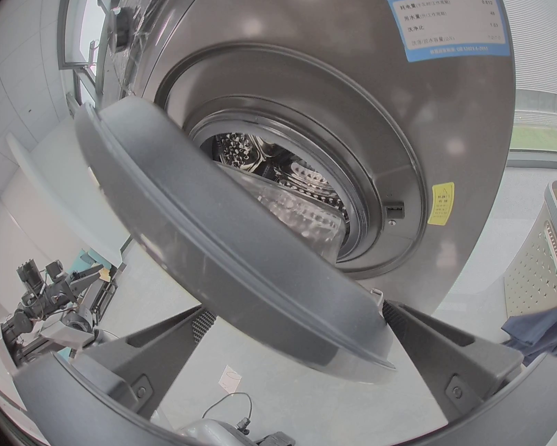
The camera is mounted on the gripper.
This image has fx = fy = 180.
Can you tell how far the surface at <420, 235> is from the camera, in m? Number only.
0.161
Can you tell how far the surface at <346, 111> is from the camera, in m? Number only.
0.108
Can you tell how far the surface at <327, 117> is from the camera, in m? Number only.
0.121
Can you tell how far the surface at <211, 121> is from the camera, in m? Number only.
0.177
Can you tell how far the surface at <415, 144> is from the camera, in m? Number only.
0.097
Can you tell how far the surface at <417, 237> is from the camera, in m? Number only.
0.167
